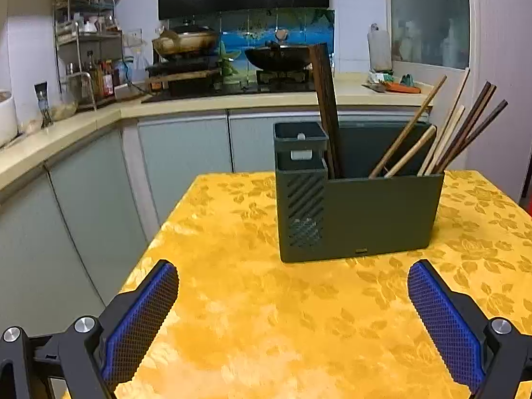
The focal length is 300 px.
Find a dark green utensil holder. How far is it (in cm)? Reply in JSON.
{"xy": [356, 214], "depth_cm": 34.8}
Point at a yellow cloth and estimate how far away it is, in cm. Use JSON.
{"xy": [279, 375], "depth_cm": 22.5}
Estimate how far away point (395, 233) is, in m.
0.366
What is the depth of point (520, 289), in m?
0.278
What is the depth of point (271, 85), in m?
1.186
